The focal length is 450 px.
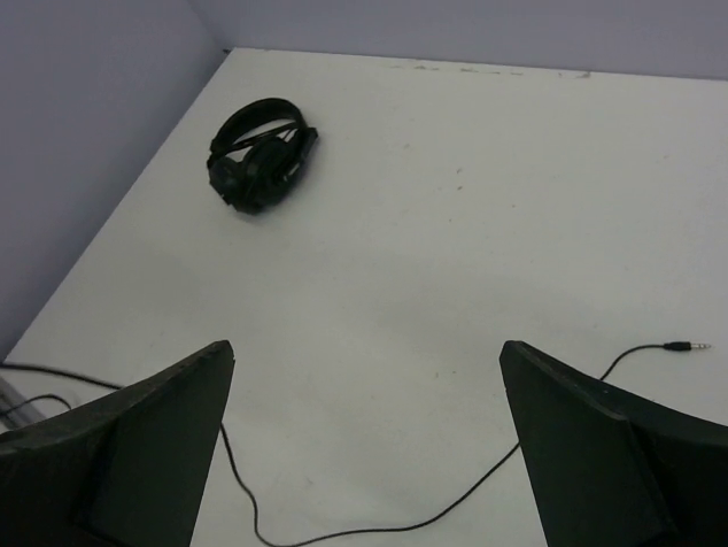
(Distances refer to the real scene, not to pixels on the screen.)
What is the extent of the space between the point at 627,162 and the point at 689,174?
0.060m

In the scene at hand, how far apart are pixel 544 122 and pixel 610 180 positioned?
11.7 cm

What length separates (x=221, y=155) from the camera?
26.49 inches

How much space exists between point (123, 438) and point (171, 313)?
58.3 cm

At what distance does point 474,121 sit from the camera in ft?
1.941

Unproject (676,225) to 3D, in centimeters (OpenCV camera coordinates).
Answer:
(31.2, -4.8, 44.2)

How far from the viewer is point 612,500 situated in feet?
0.267

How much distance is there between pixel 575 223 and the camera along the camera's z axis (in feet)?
1.575

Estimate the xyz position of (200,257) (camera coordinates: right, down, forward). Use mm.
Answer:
(-236, -22, 653)

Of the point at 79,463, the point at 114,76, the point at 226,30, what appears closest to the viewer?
the point at 79,463

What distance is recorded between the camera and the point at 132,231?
73.4cm

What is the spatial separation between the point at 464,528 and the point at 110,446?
387 millimetres

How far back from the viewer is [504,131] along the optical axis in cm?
56.8

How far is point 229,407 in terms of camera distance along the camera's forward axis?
525 mm

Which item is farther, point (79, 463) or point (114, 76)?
point (114, 76)

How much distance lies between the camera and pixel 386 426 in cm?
45.2

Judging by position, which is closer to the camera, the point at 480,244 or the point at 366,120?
the point at 480,244

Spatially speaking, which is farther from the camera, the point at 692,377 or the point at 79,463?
the point at 692,377

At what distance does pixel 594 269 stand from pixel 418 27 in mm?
423

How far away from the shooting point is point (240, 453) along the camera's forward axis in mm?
494

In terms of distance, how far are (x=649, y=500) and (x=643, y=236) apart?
452 millimetres

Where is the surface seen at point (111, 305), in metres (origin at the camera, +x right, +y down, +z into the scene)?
(-0.375, 0.047, 0.672)

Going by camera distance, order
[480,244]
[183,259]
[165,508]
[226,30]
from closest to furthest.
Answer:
[165,508], [480,244], [183,259], [226,30]
